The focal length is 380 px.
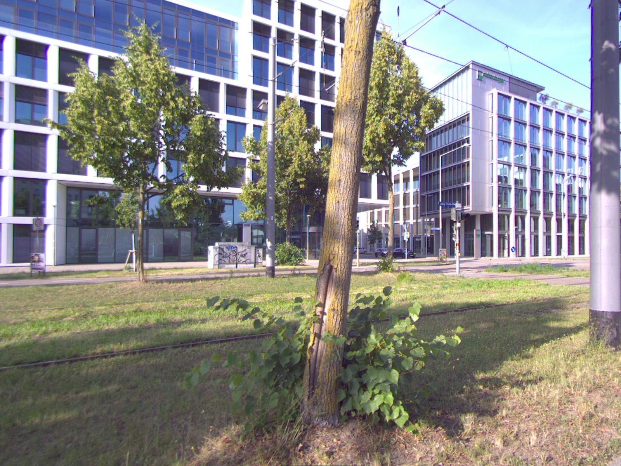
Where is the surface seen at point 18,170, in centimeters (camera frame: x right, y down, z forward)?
(-2213, -455, 2985)

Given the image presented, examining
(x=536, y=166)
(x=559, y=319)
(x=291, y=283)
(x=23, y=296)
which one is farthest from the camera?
(x=536, y=166)

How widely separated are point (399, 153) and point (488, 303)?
1057 cm

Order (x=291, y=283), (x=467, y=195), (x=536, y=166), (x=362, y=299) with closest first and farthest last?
1. (x=362, y=299)
2. (x=291, y=283)
3. (x=467, y=195)
4. (x=536, y=166)

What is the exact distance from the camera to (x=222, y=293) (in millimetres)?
10073

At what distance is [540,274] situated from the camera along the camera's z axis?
15.4m

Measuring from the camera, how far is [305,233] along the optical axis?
174ft

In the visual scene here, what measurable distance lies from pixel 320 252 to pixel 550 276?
49.5 feet

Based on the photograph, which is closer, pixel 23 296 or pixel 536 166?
pixel 23 296

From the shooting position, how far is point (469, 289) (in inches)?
412

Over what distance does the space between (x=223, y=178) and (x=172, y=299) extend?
200 inches

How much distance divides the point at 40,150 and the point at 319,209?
117ft

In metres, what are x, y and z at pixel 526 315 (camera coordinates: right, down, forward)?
(4.06, 1.49, 7.02)

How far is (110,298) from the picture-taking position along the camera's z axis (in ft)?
31.4

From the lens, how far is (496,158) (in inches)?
2275

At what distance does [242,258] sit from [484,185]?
45776mm

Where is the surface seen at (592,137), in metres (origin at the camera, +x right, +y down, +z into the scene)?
(3.57, -1.16, 4.72)

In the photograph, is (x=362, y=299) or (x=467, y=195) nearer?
(x=362, y=299)

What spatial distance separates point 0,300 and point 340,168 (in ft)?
33.5

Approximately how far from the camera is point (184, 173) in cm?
1159

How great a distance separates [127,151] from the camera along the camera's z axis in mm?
11997

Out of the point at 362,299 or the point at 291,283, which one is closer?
the point at 362,299

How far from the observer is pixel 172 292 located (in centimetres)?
1059
